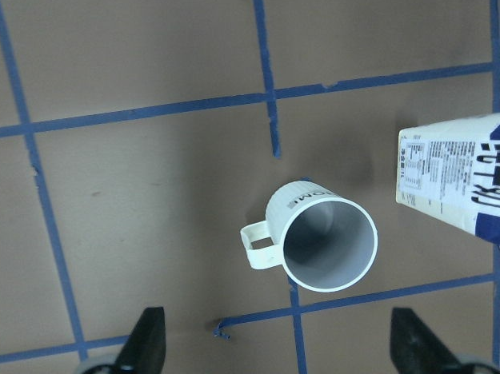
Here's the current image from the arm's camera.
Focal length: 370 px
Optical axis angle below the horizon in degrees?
78

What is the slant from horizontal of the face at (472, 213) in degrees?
87

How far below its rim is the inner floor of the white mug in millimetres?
93

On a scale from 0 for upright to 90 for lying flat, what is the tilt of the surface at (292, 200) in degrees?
1

